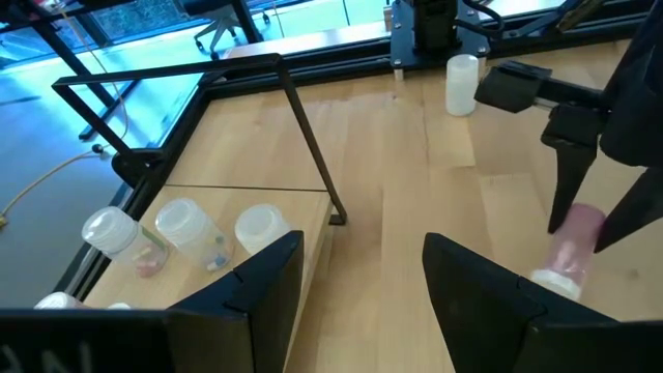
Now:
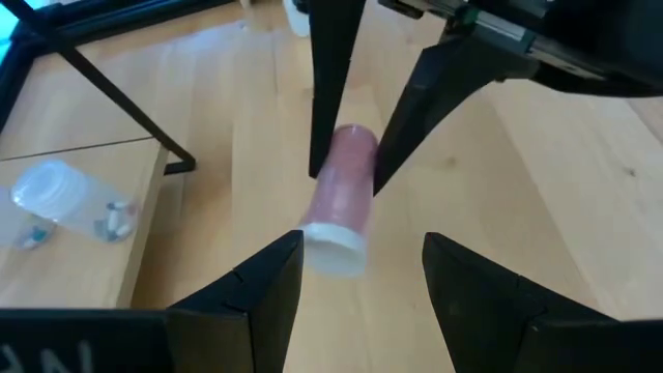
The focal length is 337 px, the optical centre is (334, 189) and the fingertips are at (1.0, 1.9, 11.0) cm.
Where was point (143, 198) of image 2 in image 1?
[312, 248]
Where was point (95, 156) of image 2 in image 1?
[272, 199]
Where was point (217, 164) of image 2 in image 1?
[365, 223]
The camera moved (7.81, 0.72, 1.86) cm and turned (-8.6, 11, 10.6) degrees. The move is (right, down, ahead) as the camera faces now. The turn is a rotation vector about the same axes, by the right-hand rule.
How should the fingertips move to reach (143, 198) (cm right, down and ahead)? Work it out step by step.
In image 1: (312, 248)
Lens distortion: small
With the camera's turn undone = (312, 248) rotated by (8.6, -11, -10.6) degrees = (253, 207)
Shift in x = 253 - 143 = 110 px
Pixels from centre = 253 - 334 = -81 px
Depth = (focal length * move right - pixels from centre * move ahead) / shift = (337 * 7.81 - (-81) * 1.86) / 110 = (2631.97 - (-150.66)) / 110 = 2782.63 / 110 = 25.3 cm
Right of the camera: about -14.5 cm
Down from the camera: about 0.7 cm
Offset = (right, down, depth) - fingertips = (-14.5, 0.7, 25.3) - (1.0, 1.9, 11.0) = (-15.5, -1.2, 14.3) cm
If I closed now, would that point be between the fingertips? no
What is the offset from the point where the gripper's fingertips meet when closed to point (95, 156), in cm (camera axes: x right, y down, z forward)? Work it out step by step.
In image 1: (272, 199)
Lens distortion: small
With the camera's turn undone = (272, 199) rotated by (8.6, -11, -10.6) degrees = (200, 166)
Shift in x = 200 - 95 = 105 px
Pixels from centre = 200 - 334 = -134 px
Depth = (focal length * move right - pixels from centre * move ahead) / shift = (337 * 7.81 - (-134) * 1.86) / 105 = (2631.97 - (-249.24)) / 105 = 2881.21 / 105 = 27.4 cm
Right of the camera: about -19.7 cm
Down from the camera: about -2.7 cm
Offset = (right, down, depth) - fingertips = (-19.7, -2.7, 27.4) - (1.0, 1.9, 11.0) = (-20.7, -4.6, 16.4) cm
If I closed now, would that point be between the fingertips? no
